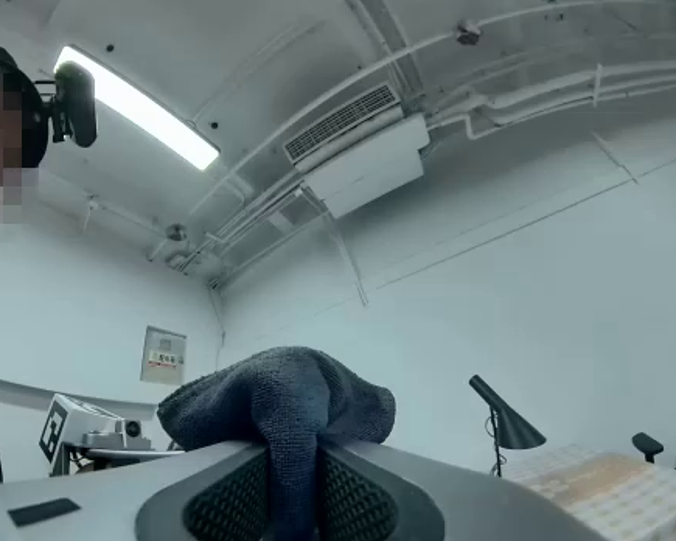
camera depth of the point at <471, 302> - 1.6 m
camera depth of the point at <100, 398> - 1.1 m
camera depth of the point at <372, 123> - 1.6 m
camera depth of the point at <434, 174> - 2.2 m
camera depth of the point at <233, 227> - 2.3 m
